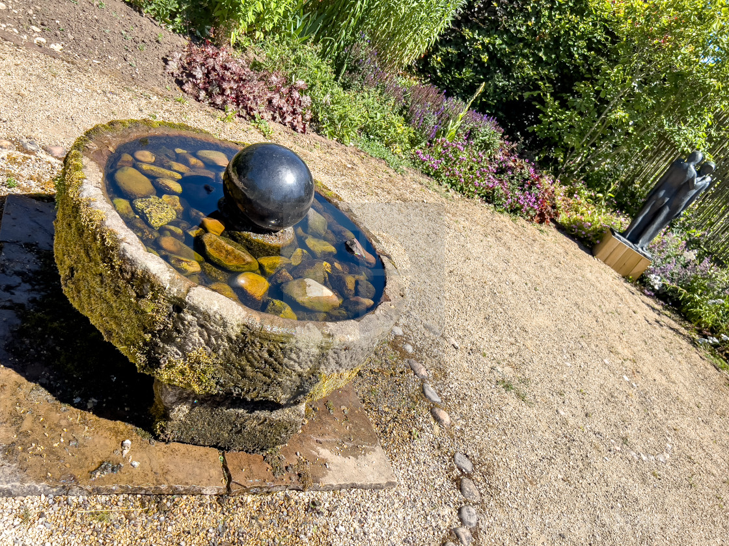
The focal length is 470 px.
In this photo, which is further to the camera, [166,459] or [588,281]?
[588,281]

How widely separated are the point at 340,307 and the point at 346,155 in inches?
173

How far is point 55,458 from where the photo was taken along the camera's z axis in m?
2.03

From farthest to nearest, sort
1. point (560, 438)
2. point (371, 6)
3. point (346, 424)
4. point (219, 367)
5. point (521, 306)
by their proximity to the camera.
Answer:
point (371, 6), point (521, 306), point (560, 438), point (346, 424), point (219, 367)

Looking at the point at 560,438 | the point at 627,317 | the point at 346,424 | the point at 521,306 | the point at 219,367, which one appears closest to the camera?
the point at 219,367

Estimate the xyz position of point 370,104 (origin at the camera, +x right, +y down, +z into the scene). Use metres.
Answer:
(0.10, -2.62, 7.25)

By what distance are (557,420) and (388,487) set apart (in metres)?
1.92

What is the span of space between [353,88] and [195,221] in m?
5.60

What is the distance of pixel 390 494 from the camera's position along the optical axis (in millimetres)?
2783

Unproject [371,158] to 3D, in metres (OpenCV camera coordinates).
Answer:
(0.10, -1.69, 6.88)

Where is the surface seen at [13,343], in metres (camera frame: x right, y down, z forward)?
(-1.76, 0.36, 2.35)

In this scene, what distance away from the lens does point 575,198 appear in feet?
28.2

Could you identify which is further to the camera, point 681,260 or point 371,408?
point 681,260

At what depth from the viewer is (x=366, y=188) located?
6.10 metres

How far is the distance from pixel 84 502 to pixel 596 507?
326 cm

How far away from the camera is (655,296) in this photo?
7523 millimetres

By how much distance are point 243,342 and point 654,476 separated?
376 centimetres

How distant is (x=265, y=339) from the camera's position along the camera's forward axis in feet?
6.61

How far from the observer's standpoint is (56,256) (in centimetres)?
237

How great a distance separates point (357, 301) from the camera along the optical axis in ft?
8.70

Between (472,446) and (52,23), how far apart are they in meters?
5.96

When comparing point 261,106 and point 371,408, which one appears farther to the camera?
point 261,106

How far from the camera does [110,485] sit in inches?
80.7
